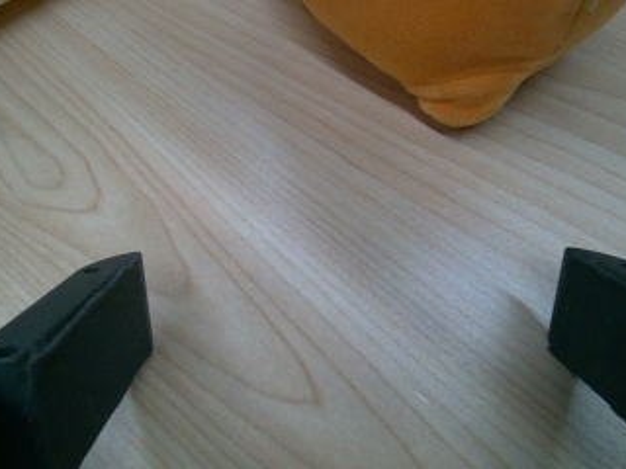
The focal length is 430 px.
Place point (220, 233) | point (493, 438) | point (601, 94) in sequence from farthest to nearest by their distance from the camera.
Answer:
1. point (601, 94)
2. point (220, 233)
3. point (493, 438)

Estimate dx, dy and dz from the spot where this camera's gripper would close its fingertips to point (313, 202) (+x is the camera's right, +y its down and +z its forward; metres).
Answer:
(-0.008, -0.017, 0.003)

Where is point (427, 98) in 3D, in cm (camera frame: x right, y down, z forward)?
(3.2, -3.8, 11.8)

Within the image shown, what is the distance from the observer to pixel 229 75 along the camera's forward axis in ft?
0.45

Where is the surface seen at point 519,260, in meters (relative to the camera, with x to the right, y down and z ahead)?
(0.052, 0.007, 0.108)

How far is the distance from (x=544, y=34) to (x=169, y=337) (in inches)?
4.38

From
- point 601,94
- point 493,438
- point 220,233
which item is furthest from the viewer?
point 601,94

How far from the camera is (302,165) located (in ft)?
0.40

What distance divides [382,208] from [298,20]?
0.08 meters

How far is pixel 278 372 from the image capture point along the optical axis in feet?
0.31

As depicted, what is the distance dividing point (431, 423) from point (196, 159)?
91 mm

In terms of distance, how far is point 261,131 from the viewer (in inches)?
4.98

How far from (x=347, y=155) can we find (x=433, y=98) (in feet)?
0.09

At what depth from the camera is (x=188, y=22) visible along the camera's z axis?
14.9 cm

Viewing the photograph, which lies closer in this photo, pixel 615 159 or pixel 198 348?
pixel 198 348

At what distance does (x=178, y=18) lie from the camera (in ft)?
0.49

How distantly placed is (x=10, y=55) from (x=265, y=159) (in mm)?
98

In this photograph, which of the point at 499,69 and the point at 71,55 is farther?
the point at 71,55

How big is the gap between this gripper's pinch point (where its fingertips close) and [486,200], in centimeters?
4.3

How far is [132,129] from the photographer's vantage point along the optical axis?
12.7 cm

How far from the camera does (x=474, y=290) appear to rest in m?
0.10

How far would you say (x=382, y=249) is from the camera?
0.11 metres

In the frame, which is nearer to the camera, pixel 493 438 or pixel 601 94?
pixel 493 438

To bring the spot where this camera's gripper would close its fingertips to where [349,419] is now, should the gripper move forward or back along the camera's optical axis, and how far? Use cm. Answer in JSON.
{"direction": "back", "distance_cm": 2.2}

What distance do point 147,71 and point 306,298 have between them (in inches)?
3.66

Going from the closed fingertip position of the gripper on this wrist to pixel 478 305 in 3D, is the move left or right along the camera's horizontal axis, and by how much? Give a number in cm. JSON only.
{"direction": "right", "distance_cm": 3.2}

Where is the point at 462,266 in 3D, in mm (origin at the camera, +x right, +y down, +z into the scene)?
(38, 8, 107)
